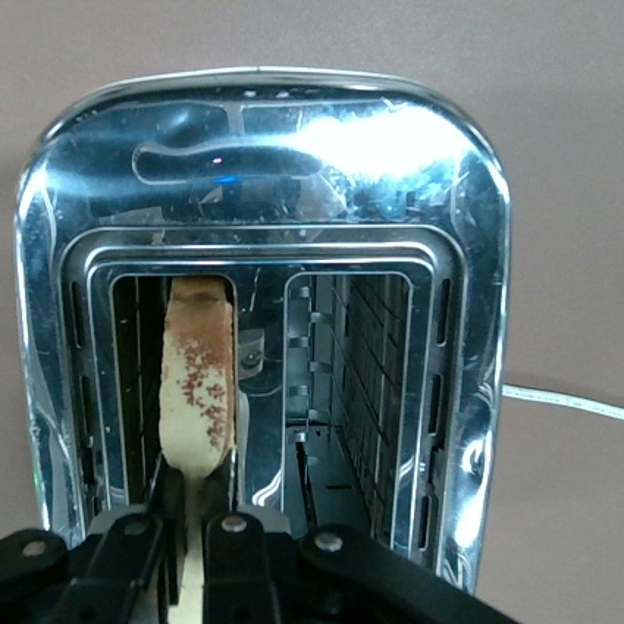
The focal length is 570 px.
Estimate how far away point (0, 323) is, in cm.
36.4
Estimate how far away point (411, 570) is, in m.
0.100
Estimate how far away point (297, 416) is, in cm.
35.1
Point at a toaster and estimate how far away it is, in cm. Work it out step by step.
Position in the image: (341, 197)
Opposite edges: (17, 286), (503, 342)
Apparent size = √((503 - 17)² + (342 - 286)²) = 489 px
True size ≈ 15.0 cm
Depth = focal length · true size / apparent size = 570 · 15.0 / 489 = 17.5 cm
